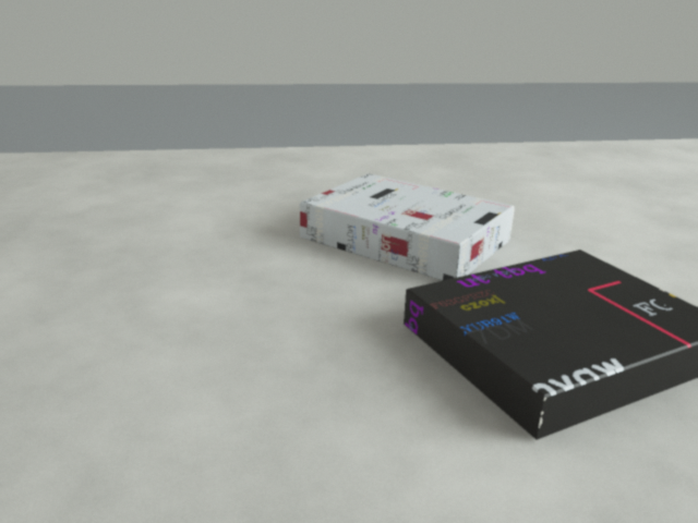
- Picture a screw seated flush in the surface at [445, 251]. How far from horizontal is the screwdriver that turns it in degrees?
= 0
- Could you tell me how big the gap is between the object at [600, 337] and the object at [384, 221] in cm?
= 2.4
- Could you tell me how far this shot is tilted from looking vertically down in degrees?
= 65
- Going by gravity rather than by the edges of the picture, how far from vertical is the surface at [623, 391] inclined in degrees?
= 0
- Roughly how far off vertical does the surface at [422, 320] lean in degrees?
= 0
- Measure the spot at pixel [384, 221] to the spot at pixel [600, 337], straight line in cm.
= 14.3
